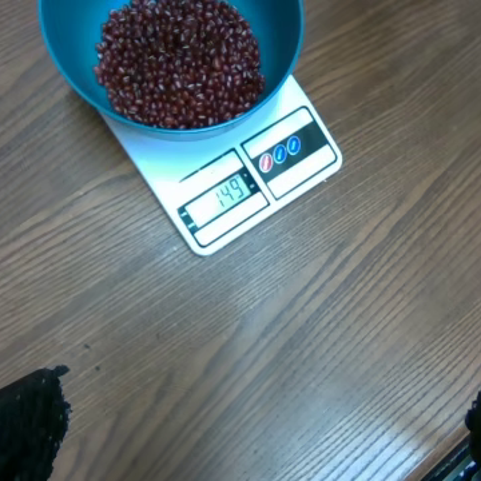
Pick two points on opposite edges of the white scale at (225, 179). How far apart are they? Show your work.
Physical size ~ 15.3 cm
Edges: (152, 190), (303, 90)
Apparent size = sqrt((303 - 152)**2 + (190 - 90)**2) = 181 px
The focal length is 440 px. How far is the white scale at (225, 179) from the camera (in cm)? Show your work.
Depth = focal length * physical size / apparent size = 440 * 15.3 / 181 = 37.2 cm
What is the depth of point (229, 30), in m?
0.339
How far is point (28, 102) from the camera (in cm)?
35.6
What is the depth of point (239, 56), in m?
0.334
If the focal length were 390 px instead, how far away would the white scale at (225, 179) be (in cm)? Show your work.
Depth = focal length * physical size / apparent size = 390 * 15.3 / 181 = 33.0 cm
